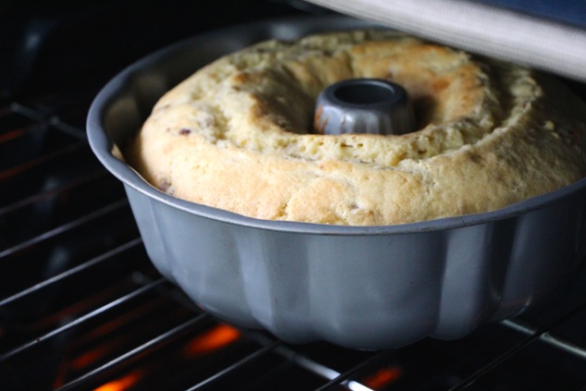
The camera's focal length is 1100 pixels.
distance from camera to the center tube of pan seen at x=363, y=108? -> About 0.551 m
